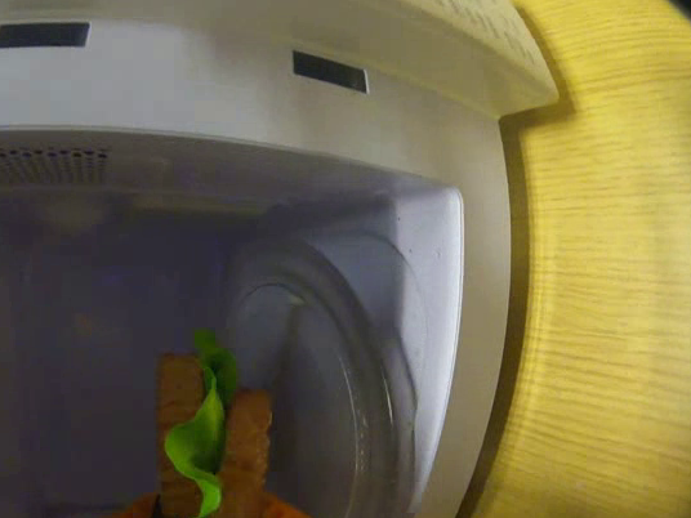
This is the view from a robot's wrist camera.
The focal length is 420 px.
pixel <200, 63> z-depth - 8.2 centimetres.
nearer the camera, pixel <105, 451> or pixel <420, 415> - Pixel <420, 415>.
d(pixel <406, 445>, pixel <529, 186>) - 12.6 centimetres.
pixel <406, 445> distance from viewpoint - 14.4 centimetres.
